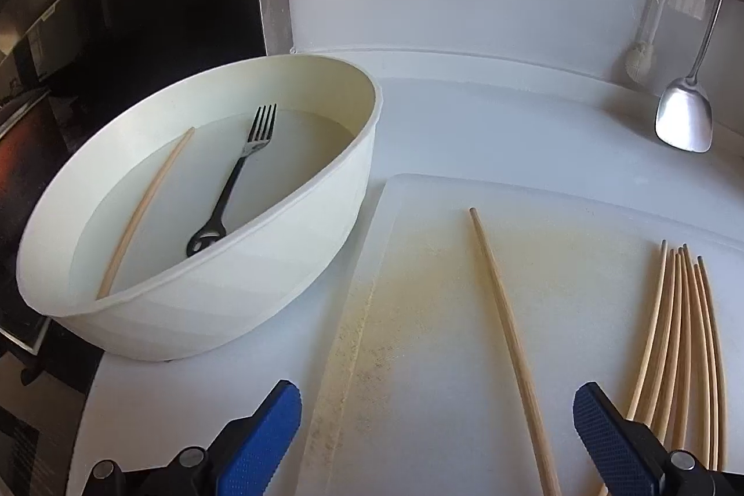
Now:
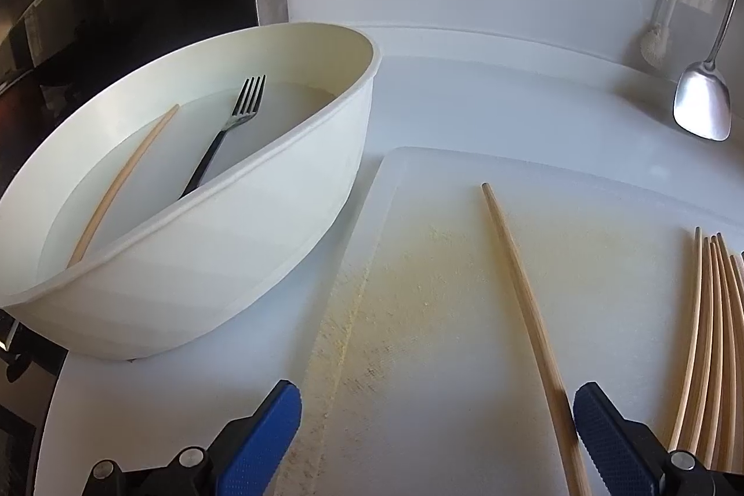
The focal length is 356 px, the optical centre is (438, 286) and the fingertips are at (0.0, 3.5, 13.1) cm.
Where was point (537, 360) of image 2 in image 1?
[512, 362]
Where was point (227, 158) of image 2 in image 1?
[247, 184]
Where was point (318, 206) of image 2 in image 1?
[333, 232]
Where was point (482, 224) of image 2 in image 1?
[469, 243]
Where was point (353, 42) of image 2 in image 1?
[356, 78]
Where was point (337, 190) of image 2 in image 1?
[348, 216]
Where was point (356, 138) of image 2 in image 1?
[364, 171]
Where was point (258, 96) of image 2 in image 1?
[271, 124]
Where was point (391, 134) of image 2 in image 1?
[392, 160]
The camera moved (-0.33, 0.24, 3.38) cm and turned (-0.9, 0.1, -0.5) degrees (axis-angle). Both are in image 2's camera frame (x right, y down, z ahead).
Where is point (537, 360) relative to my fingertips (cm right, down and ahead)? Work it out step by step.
Same point in image 1: (512, 362)
Lens distortion: small
Without the rotation = (512, 362) rotated by (0.9, -0.1, 0.5) degrees = (510, 357)
Shift in x = 510 - 537 = -27 px
Pixels from centre = 510 - 438 = 72 px
Depth = (focal length * move right - pixels from centre * move ahead) / shift = (356 * (-0.33) - 72 * 3.38) / (-27) = (-117.48 - 243.36) / (-27) = -360.84 / (-27) = 13.4 cm
Right of the camera ~ 3.9 cm
Down from the camera ~ 2.9 cm
Offset = (right, down, depth) - fingertips = (3.9, 2.9, 13.4) - (0.0, 3.5, 13.1) = (3.9, -0.6, 0.3) cm
If I closed now, would that point be between the fingertips? maybe
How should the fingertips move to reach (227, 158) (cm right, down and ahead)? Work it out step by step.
Same point in image 1: (247, 184)
Lens distortion: too large to triangulate
Estimated depth ~ 17.9 cm
Right of the camera ~ -12.9 cm
Down from the camera ~ -7.8 cm
Offset = (right, down, depth) - fingertips = (-12.9, -7.8, 17.9) - (0.0, 3.5, 13.1) = (-12.9, -11.3, 4.8) cm
If I closed now, would that point be between the fingertips? no
